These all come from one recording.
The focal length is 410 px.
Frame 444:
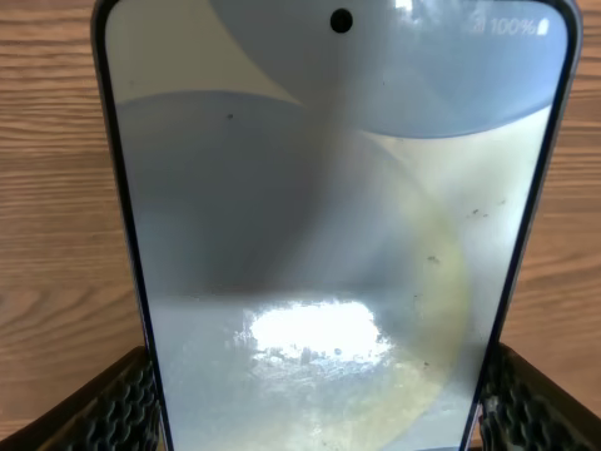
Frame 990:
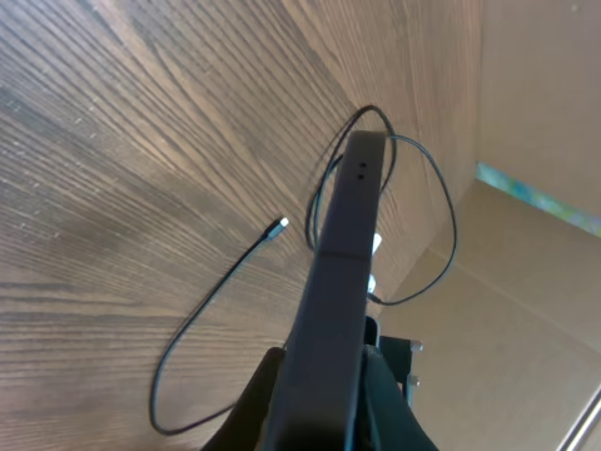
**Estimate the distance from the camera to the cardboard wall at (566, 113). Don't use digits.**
six hundred forty millimetres

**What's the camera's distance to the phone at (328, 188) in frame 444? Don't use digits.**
seventy-seven millimetres

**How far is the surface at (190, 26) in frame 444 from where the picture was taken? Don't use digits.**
sixty-six millimetres

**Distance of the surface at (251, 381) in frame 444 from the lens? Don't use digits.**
ninety-four millimetres

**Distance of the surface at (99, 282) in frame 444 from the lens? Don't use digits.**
two hundred seventy-two millimetres

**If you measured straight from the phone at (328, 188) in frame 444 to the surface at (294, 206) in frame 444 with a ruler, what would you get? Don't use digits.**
seven millimetres

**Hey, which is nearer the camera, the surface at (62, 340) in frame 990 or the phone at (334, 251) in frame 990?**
the phone at (334, 251) in frame 990

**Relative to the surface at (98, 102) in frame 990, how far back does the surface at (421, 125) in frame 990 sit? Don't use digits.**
three hundred sixty-two millimetres

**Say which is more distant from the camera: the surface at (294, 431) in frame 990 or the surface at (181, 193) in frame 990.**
the surface at (181, 193) in frame 990

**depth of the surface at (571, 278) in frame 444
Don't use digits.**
two hundred ninety-one millimetres

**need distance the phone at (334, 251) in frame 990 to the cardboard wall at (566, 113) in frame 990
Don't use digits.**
seven hundred eighteen millimetres

